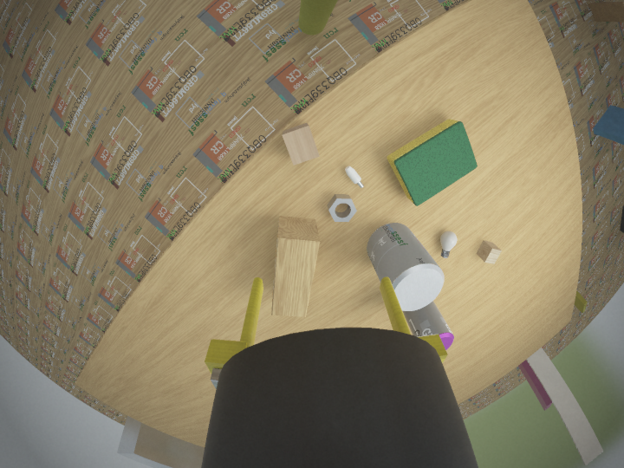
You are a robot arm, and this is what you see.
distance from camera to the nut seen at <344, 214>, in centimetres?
approx. 33.9cm
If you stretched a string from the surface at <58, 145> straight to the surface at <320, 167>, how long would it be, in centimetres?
approx. 129.2cm
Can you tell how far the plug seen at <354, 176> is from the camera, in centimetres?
approx. 31.2cm
